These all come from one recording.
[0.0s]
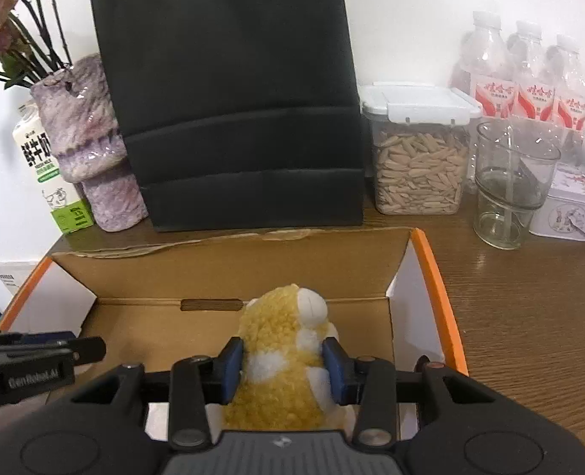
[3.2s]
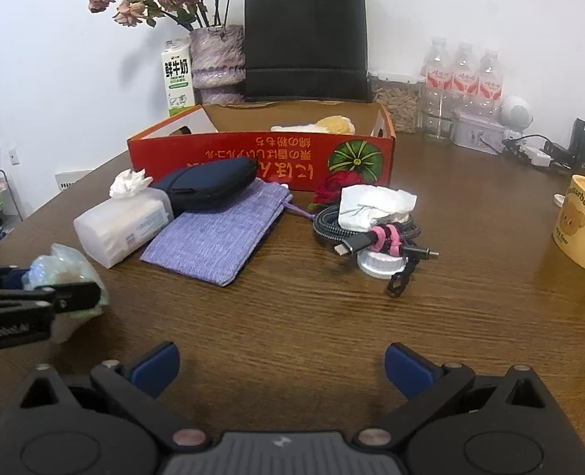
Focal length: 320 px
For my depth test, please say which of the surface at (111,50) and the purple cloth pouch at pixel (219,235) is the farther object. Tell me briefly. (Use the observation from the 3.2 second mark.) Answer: That would be the surface at (111,50).
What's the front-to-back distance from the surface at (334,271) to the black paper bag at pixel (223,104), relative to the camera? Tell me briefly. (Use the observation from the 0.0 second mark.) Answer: 5 centimeters behind.
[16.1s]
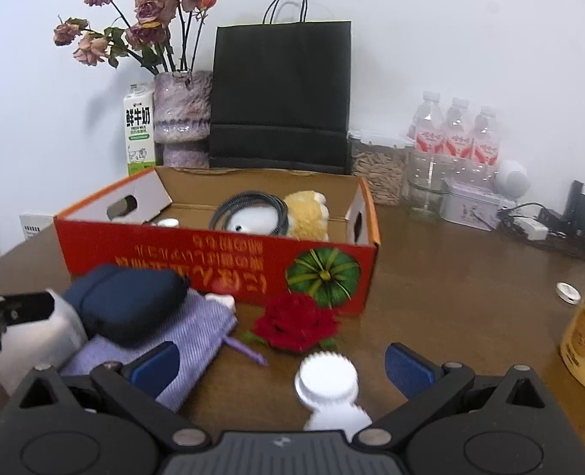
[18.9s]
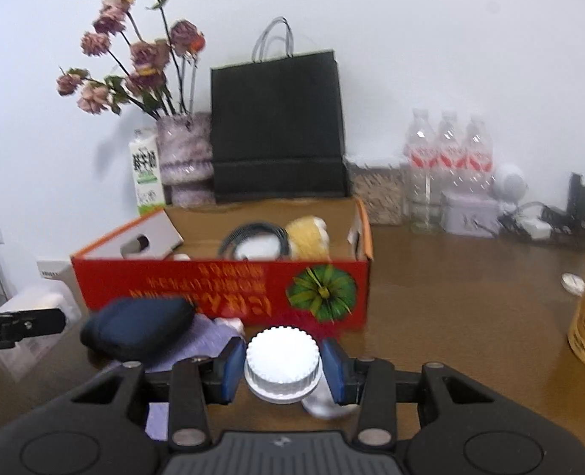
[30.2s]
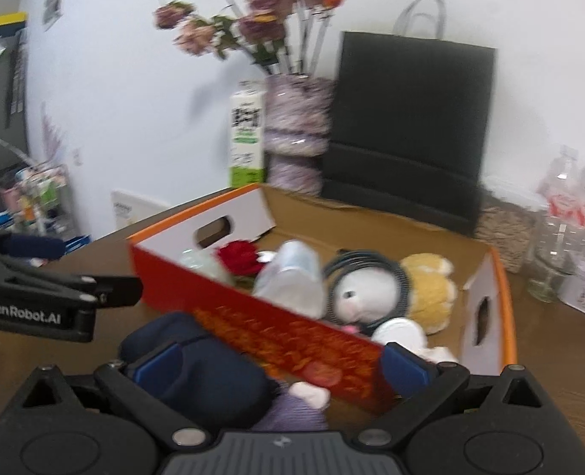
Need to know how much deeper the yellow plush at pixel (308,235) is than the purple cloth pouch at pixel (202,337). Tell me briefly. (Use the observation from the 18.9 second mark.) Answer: 12 centimeters behind.
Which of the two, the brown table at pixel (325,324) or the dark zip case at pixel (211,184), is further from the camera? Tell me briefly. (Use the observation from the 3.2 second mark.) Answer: Looks like the dark zip case.
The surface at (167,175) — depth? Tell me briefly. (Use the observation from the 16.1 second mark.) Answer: Close to 48 centimeters.
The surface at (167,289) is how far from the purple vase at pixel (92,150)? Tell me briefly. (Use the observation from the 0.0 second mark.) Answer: Straight line: 21 centimeters.
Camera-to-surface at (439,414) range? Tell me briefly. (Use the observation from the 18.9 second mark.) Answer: I'd say 6 centimeters.
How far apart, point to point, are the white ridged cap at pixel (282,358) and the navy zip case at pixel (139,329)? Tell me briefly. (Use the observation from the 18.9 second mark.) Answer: About 13 centimeters, straight-line.
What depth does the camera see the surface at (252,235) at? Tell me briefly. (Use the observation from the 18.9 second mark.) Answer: It's about 38 centimeters away.
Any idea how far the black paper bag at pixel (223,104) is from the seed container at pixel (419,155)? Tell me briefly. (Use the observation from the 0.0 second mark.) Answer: Straight line: 19 centimeters.
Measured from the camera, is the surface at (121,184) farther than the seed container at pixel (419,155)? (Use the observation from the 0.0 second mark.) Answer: yep
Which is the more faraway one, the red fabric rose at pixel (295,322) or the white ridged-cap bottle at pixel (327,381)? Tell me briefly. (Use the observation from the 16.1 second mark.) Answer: I think the red fabric rose.
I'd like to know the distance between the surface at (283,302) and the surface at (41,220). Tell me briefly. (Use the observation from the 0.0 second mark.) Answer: About 74 centimeters.
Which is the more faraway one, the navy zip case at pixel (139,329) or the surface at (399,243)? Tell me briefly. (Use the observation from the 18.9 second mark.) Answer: I think the surface at (399,243).
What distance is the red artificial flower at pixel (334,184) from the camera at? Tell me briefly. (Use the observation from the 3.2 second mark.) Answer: Estimated at 30 centimeters.
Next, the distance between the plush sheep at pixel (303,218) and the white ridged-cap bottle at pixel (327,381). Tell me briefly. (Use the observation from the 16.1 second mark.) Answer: Roughly 19 centimeters.
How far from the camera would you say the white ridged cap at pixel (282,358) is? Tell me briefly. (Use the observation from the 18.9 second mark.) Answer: I'd estimate 13 centimeters.
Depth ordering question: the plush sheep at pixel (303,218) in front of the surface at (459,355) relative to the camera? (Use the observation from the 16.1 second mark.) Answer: nope
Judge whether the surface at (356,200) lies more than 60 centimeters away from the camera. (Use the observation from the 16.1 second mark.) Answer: nope
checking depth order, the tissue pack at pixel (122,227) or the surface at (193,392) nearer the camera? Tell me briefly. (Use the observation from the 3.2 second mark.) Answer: That would be the surface at (193,392).
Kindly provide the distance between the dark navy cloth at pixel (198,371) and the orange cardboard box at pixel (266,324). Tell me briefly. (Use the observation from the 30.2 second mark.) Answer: The distance is about 6 centimeters.
